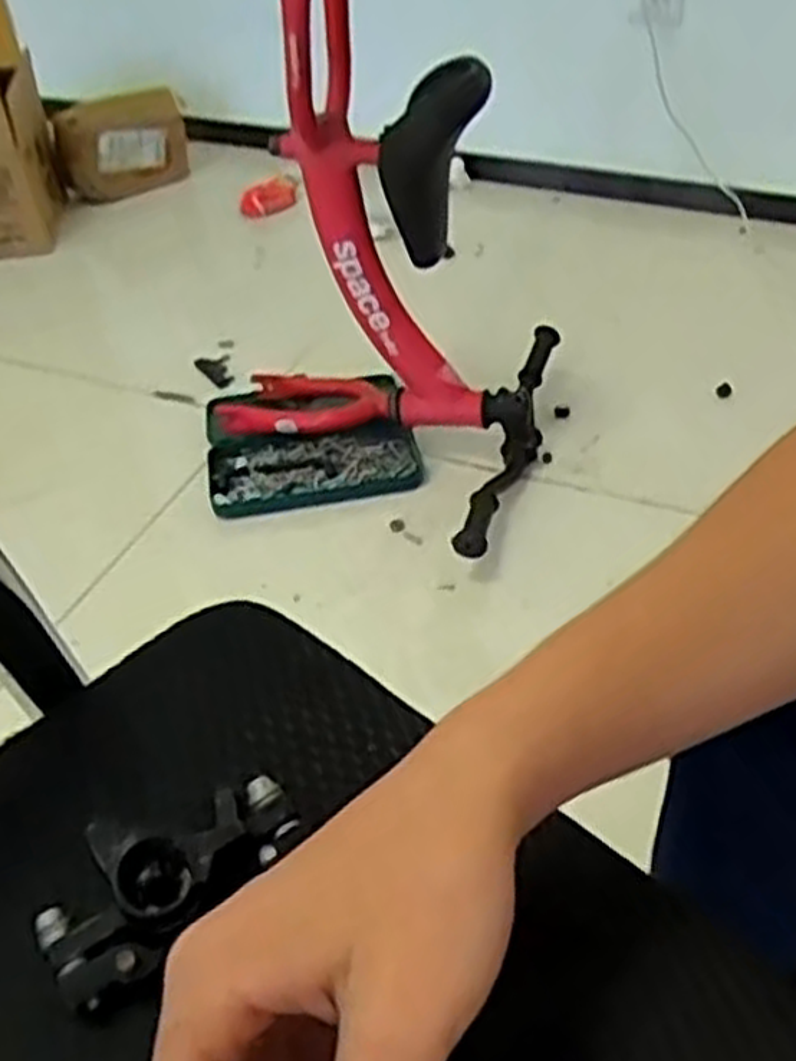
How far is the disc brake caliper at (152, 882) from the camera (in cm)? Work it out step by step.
Edges: (56, 985), (277, 782)
Actual size ≈ 9.6 cm
Apparent size = sqrt((277 - 56)^2 + (985 - 782)^2) = 300 px
Focal length ≈ 1030 px
Depth = focal length * actual size / apparent size = 1030 * 9.6 / 300 = 33.0 cm
